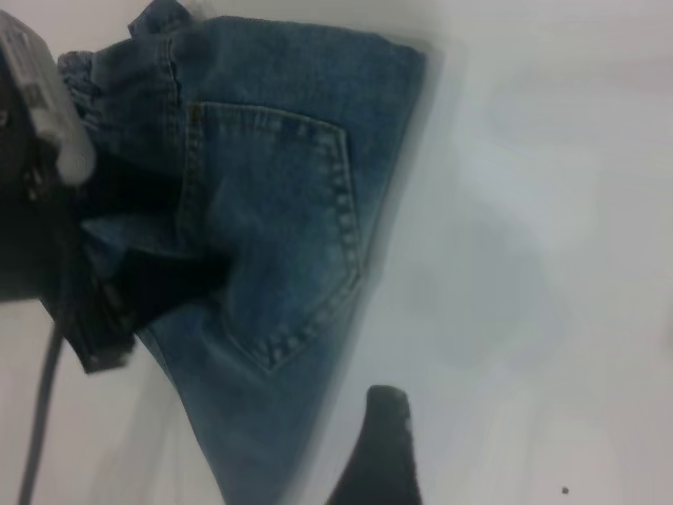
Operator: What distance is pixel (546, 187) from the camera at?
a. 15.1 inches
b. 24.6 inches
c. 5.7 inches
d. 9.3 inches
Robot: d.
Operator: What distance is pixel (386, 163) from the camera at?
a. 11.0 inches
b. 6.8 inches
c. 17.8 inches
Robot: a.
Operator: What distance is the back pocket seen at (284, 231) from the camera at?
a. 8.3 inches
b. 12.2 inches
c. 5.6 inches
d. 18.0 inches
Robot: b.
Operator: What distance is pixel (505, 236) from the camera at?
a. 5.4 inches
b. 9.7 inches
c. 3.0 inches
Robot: b.
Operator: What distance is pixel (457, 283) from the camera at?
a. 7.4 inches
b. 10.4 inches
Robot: b.
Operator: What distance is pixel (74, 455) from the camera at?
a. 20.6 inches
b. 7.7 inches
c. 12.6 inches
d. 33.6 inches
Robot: a.
